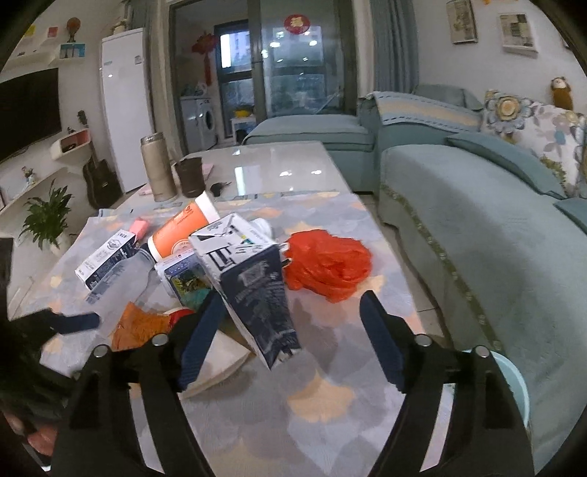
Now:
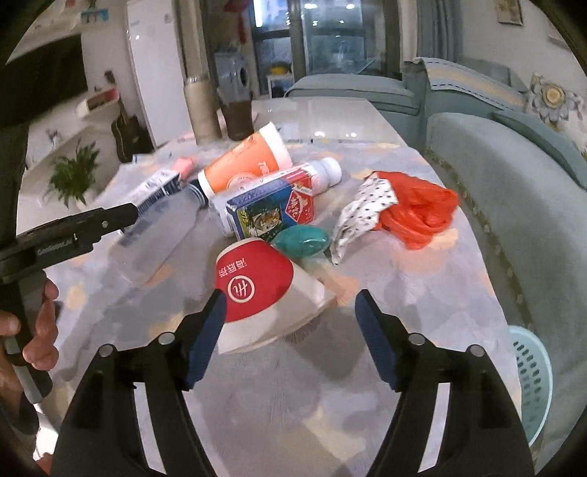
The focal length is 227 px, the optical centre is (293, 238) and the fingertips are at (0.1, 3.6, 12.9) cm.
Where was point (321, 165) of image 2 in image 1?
[251, 227]
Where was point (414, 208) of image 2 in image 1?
[330, 267]
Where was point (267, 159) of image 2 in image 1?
[202, 226]
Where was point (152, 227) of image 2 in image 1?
[111, 288]
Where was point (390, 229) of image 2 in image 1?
[310, 287]
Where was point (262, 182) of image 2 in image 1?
[193, 251]
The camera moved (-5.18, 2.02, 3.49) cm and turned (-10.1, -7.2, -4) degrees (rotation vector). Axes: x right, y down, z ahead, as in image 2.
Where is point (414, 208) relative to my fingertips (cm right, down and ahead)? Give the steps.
Same point in image 1: (330, 267)
Lens distortion: too large to triangulate
Estimated depth ~ 18.9 cm
Right of the camera ~ 11.3 cm
Down from the camera ~ -2.8 cm
From the fingertips = (right, down, depth) - fingertips = (11.3, -2.8, 18.9) - (0.1, 3.6, 12.9) = (11.2, -6.4, 6.0) cm
Between the fingers? no
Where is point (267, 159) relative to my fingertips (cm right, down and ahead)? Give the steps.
Same point in image 1: (202, 226)
Lens distortion: too large to triangulate
Estimated depth ~ 26.8 cm
Right of the camera ~ -3.2 cm
Down from the camera ~ -9.8 cm
From the fingertips = (right, down, depth) - fingertips = (-3.2, -9.8, 26.8) - (0.1, 3.6, 12.9) = (-3.3, -13.4, 13.9) cm
Between the fingers? no
